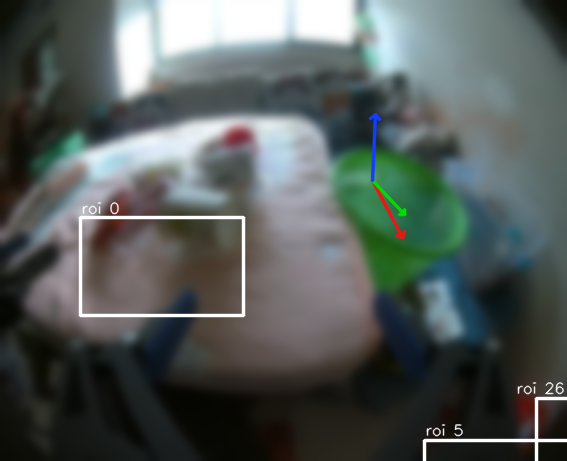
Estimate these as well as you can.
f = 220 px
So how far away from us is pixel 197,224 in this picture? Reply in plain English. Somewhere near 18.9 centimetres.
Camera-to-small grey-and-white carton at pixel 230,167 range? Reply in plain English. The small grey-and-white carton at pixel 230,167 sits about 26.3 centimetres away.
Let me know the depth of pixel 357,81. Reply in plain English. The camera is 134.2 centimetres from pixel 357,81.
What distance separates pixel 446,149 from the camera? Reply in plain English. Depth: 80.7 centimetres.
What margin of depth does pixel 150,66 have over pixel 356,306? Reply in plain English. Pixel 150,66 is farther by 118.6 centimetres.
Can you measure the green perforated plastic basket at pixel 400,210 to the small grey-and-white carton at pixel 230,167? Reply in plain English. Around 39.9 centimetres.
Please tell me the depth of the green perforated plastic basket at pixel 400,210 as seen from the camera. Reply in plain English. Depth: 46.6 centimetres.
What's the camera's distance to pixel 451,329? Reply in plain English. Around 40.3 centimetres.
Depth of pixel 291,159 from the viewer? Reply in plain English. Roughly 40.4 centimetres.
